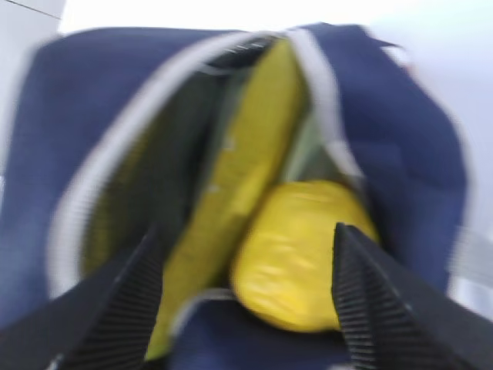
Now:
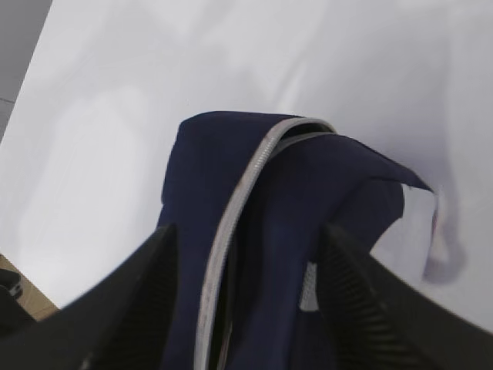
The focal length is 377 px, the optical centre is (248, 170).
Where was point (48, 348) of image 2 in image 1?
on the gripper
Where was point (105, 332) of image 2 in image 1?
on the gripper
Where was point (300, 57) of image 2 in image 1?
out of view
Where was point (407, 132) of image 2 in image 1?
out of view
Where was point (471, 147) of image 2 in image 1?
out of view
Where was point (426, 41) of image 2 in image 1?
out of view
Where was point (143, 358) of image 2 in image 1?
on the gripper
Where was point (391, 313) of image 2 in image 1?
on the gripper
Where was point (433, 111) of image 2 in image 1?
out of view
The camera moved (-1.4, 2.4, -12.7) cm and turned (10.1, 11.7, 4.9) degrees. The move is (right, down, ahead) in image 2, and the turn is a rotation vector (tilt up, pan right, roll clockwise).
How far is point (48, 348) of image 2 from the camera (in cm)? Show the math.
Match in image 1: it moves with the camera, so can't triangulate
Depth ~ 6.0 cm
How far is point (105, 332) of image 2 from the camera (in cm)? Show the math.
Match in image 1: it moves with the camera, so can't triangulate
Depth ~ 6.6 cm
